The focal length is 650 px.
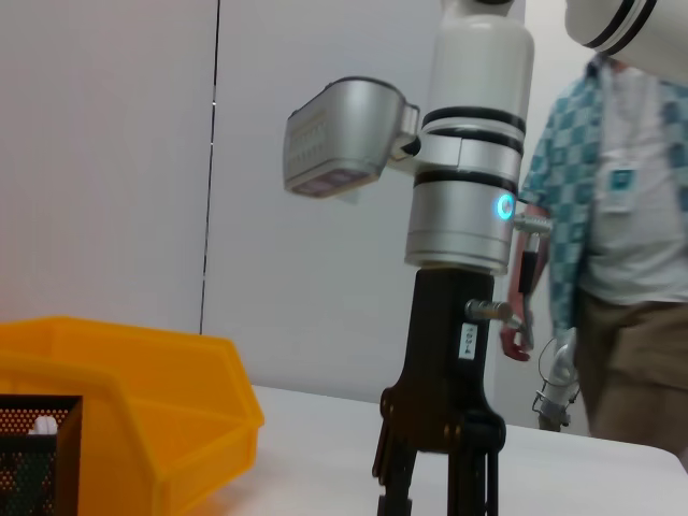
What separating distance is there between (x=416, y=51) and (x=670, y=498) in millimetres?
564

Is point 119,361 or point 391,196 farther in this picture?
point 391,196

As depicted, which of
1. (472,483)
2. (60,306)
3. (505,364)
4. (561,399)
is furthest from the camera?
(505,364)

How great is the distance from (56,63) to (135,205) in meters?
0.185

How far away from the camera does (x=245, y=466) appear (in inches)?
19.94

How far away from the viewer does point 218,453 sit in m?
0.465

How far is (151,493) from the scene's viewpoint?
15.74 inches

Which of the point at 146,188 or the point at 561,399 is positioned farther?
the point at 561,399

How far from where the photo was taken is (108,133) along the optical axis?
2.265ft

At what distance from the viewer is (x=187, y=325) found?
0.883m

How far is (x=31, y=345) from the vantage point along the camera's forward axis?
0.568 metres

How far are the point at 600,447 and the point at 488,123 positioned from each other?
49.1 cm

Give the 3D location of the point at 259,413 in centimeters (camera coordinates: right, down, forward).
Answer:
(-6.2, 12.2, 52.3)

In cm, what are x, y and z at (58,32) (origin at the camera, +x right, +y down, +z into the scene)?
(-25.7, -21.1, 61.0)

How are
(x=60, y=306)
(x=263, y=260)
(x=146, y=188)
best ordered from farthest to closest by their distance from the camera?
(x=263, y=260) > (x=146, y=188) > (x=60, y=306)

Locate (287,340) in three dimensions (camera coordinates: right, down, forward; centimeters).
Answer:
(-6.6, 10.7, 88.0)

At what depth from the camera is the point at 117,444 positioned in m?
0.408

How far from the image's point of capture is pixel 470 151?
1.185ft

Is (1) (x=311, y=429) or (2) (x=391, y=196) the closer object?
(1) (x=311, y=429)

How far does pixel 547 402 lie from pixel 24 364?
5.762 ft

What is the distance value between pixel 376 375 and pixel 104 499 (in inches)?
18.83

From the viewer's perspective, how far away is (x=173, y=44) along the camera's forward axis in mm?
792

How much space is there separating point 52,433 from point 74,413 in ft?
0.146
